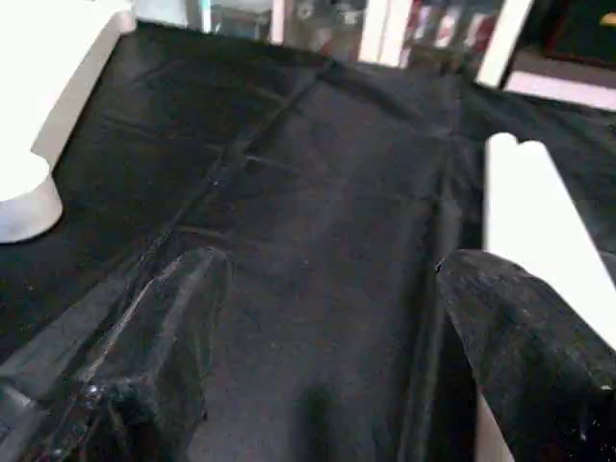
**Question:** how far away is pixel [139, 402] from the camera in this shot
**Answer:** ~6.2 centimetres

